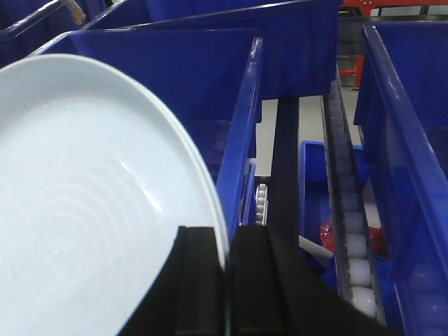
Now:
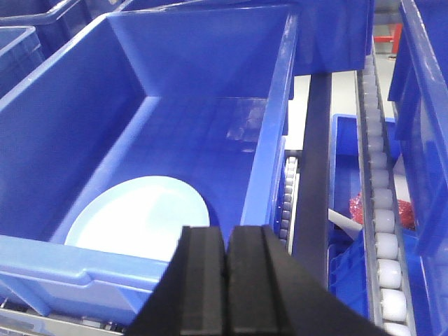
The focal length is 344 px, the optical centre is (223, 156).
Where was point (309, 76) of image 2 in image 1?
[276, 102]
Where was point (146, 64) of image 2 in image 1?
hidden
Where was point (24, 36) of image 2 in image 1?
out of view
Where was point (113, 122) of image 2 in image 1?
hidden
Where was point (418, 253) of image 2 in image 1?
[392, 279]
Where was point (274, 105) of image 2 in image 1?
[239, 120]
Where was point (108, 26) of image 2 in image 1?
[70, 43]
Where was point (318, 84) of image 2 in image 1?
[286, 107]
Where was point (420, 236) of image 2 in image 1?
[393, 261]
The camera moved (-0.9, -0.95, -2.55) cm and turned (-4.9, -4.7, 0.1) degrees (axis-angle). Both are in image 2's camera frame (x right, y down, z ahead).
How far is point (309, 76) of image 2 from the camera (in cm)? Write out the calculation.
Same point in image 1: (276, 102)
Lens distortion: small
Without the rotation = (276, 102) rotated by (4.9, 4.7, -0.1) degrees = (306, 70)
Shift in y = 70 - 76 = -6 px, too small to triangulate
Estimated depth: about 65.6 cm
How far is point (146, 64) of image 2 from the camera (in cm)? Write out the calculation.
Same point in image 1: hidden, so can't triangulate
Estimated depth: about 67.3 cm
